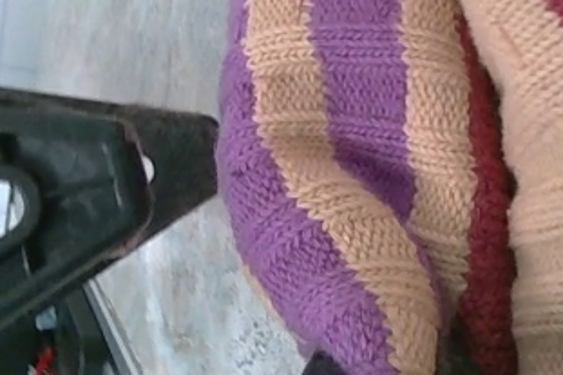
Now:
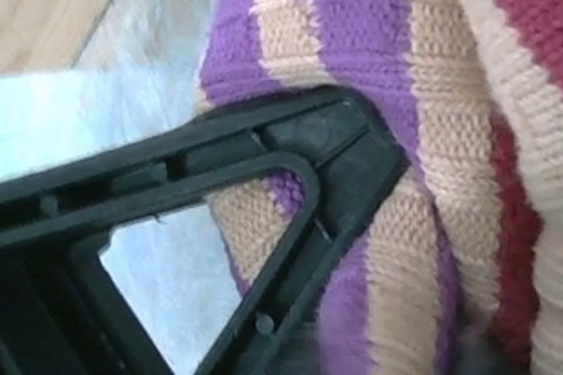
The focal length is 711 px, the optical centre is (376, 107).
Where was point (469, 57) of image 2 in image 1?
moved
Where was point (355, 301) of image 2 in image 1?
moved
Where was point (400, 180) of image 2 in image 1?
moved
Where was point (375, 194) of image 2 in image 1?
moved
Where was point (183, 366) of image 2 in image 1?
hidden
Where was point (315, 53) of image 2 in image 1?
moved
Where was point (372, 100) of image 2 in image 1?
moved
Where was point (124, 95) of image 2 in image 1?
out of view
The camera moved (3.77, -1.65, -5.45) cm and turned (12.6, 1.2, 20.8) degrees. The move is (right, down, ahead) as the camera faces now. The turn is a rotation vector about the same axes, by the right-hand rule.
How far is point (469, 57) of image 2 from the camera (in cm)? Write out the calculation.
Match in image 1: it moved, so can't triangulate
Depth by eye: about 7.8 cm
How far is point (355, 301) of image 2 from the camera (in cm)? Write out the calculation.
Match in image 1: it moved, so can't triangulate
Depth by eye: about 8.0 cm
